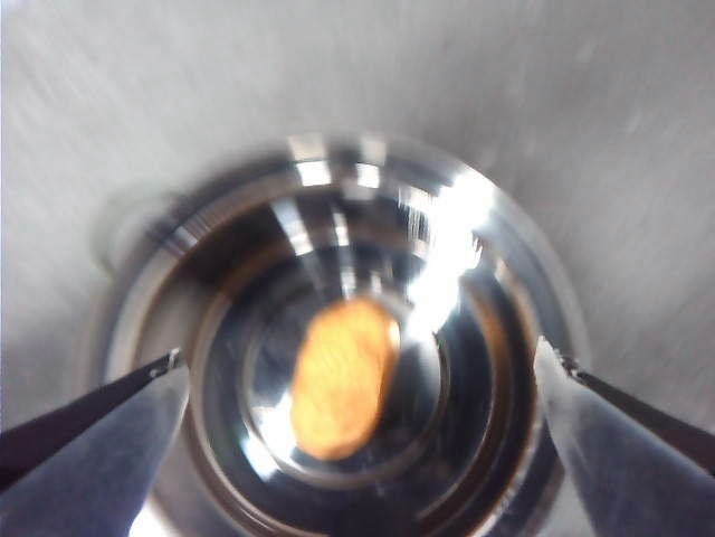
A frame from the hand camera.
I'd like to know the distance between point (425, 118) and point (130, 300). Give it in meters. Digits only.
0.28

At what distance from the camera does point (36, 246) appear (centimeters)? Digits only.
42

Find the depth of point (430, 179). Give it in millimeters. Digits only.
267

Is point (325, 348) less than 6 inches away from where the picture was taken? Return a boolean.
false

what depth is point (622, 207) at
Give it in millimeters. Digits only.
390

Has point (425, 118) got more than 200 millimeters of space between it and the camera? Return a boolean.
true

